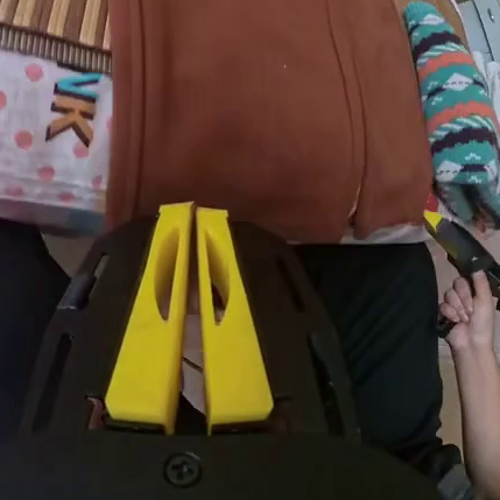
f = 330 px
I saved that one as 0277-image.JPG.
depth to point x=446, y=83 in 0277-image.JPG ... 490 mm
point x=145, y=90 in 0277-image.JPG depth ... 155 mm
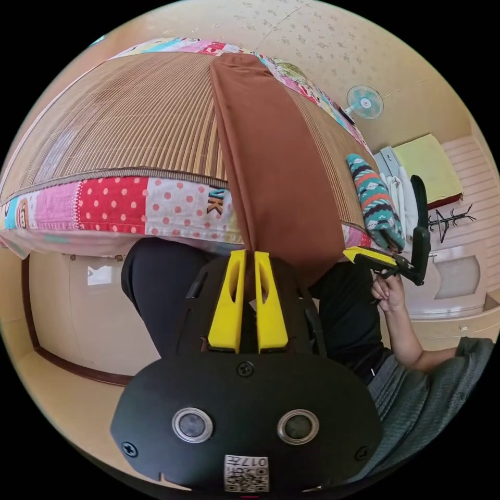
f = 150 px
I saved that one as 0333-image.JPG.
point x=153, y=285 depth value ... 186 mm
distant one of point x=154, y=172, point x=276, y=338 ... Point x=154, y=172
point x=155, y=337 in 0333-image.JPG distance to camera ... 172 mm
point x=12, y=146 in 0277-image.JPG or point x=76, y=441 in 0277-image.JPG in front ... Point x=76, y=441 in 0277-image.JPG
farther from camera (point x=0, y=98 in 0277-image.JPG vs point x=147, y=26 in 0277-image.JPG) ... Point x=147, y=26 in 0277-image.JPG
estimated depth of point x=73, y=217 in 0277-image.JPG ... 193 mm
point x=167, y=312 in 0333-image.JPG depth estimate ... 180 mm
